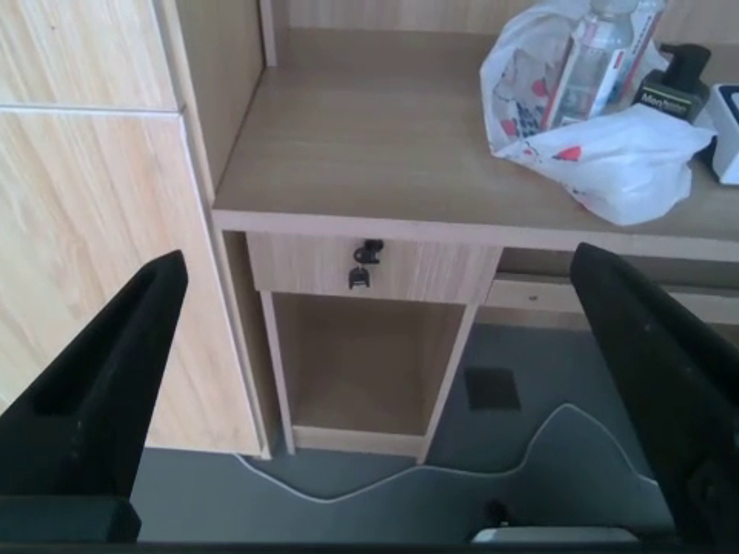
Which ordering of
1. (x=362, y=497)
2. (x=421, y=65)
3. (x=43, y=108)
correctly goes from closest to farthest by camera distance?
(x=43, y=108)
(x=421, y=65)
(x=362, y=497)

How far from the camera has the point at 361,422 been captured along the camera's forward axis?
892 mm

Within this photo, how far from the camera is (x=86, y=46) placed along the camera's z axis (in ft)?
1.201

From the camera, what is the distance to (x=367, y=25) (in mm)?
730

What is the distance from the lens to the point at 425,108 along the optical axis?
617mm

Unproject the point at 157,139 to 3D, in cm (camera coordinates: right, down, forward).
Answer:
(-18.4, -12.0, 42.6)

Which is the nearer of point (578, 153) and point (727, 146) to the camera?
point (578, 153)

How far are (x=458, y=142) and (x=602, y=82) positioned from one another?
0.153 meters

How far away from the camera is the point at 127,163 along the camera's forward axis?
0.442 metres

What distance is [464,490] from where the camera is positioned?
3.105ft

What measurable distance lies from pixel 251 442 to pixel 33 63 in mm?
646

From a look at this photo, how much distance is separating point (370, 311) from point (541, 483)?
458mm

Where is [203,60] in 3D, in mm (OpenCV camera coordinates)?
(-144, -187, 427)

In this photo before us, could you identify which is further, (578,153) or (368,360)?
(368,360)

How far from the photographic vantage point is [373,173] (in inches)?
21.11

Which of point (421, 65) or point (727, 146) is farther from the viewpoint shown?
point (421, 65)

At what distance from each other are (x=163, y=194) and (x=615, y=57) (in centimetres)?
42.9

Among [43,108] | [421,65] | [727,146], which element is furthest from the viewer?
[421,65]

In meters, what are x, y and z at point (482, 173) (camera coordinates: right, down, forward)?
(0.118, -0.110, 0.549)

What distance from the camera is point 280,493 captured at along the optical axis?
897 millimetres

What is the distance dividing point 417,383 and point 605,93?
0.600 metres

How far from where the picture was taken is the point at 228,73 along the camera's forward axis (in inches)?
19.78

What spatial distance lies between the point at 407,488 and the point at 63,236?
72.6 centimetres
